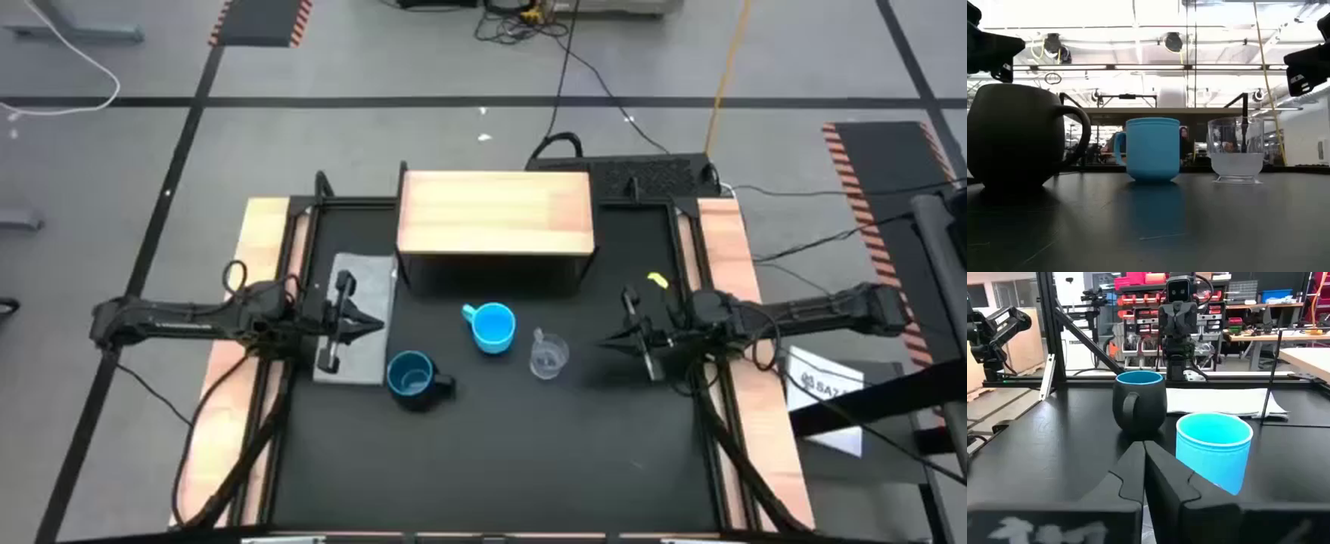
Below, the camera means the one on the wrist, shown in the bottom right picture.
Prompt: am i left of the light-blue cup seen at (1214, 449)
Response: yes

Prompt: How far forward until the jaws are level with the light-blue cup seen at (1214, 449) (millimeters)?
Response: 133 mm

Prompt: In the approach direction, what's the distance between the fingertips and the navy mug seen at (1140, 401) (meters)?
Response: 0.304 m

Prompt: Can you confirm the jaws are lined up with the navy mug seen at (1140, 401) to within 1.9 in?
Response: no

